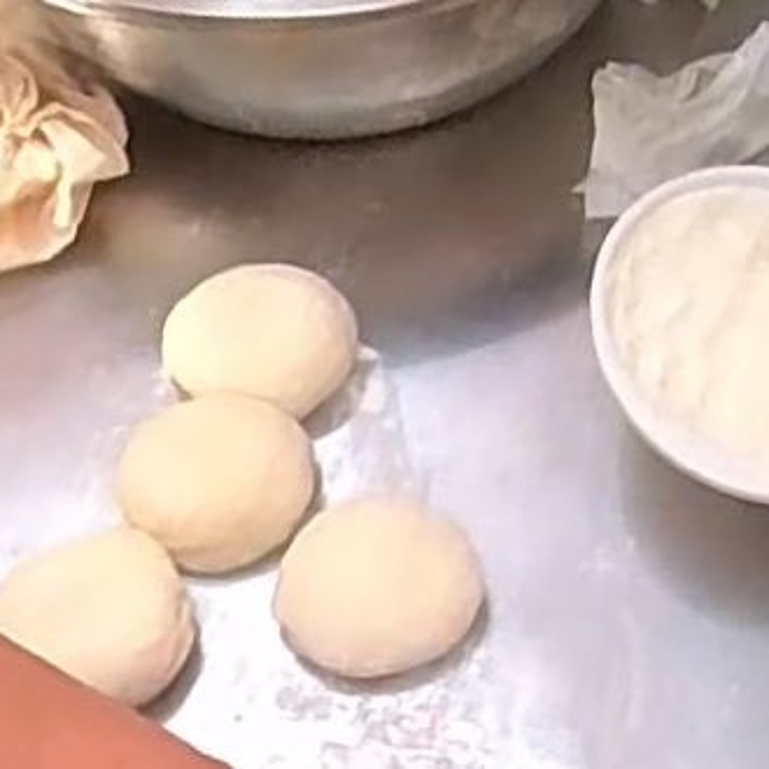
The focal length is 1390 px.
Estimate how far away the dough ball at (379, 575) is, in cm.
47.4
